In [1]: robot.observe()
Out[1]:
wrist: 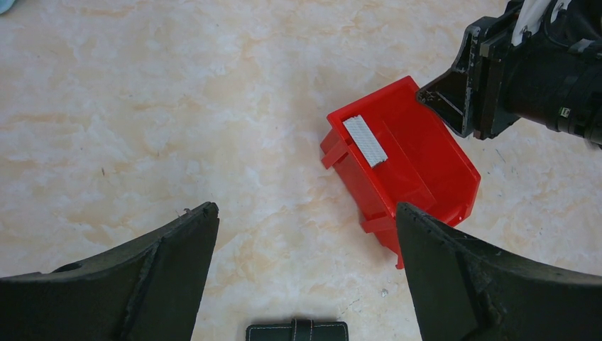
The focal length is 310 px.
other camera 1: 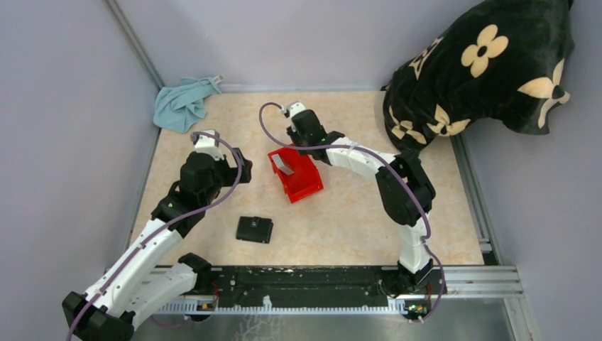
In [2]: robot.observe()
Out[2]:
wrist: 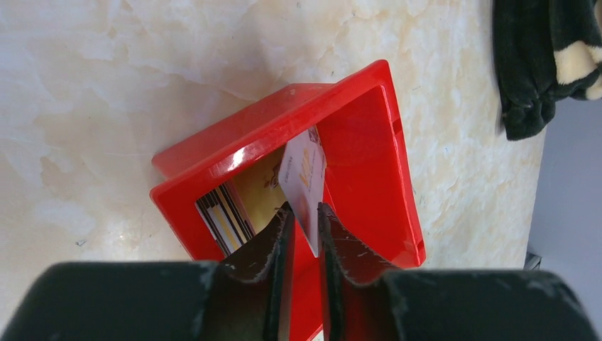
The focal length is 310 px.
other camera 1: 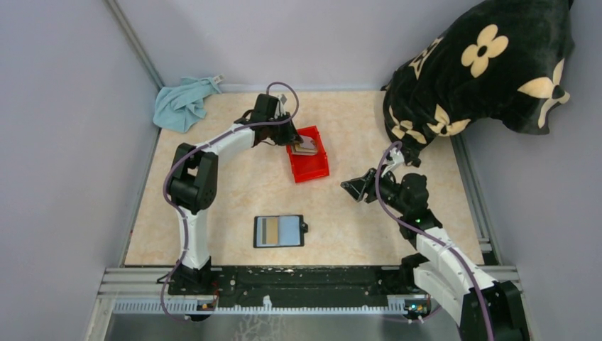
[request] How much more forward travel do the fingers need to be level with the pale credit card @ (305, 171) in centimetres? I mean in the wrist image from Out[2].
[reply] 1.3 cm forward.
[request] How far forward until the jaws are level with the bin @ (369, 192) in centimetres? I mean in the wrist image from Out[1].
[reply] Around 10.7 cm forward.
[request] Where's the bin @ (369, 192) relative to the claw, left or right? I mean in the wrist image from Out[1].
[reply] For the bin @ (369, 192), it's right.
